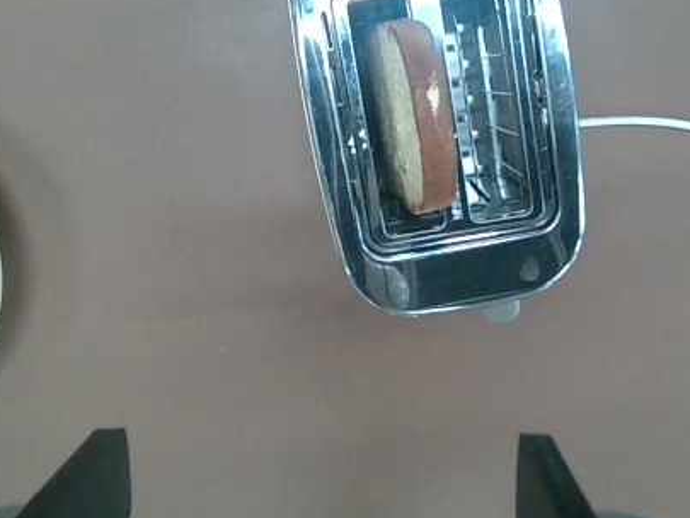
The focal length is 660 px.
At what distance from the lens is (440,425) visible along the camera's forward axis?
2.043 feet

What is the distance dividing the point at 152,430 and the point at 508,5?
1.620 ft

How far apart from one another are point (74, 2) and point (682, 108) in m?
0.518

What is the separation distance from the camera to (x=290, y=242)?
0.585 metres

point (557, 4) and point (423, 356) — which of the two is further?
point (423, 356)

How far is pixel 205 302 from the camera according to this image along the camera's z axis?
1.977 feet

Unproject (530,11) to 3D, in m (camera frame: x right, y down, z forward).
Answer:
(0.104, -0.138, 0.354)

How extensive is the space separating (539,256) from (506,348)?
0.226 m

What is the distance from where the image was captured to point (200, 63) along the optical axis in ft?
1.798

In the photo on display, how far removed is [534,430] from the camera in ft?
2.033

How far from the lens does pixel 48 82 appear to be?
55.9cm

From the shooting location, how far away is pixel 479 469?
0.633m

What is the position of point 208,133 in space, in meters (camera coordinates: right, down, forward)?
(-0.116, -0.108, 0.563)

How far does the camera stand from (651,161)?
1.803 ft

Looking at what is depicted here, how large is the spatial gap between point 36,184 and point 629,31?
52.4cm

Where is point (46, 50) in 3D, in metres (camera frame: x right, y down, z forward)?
(-0.251, -0.176, 0.552)

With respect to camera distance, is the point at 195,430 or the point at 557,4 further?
the point at 195,430

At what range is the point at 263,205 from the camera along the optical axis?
0.577 metres

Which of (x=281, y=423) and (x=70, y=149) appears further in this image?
(x=281, y=423)

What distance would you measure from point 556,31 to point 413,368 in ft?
1.131

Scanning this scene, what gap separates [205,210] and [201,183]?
0.95 inches

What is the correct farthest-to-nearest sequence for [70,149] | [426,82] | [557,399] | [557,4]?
1. [557,399]
2. [70,149]
3. [557,4]
4. [426,82]

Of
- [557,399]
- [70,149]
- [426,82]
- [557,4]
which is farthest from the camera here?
[557,399]
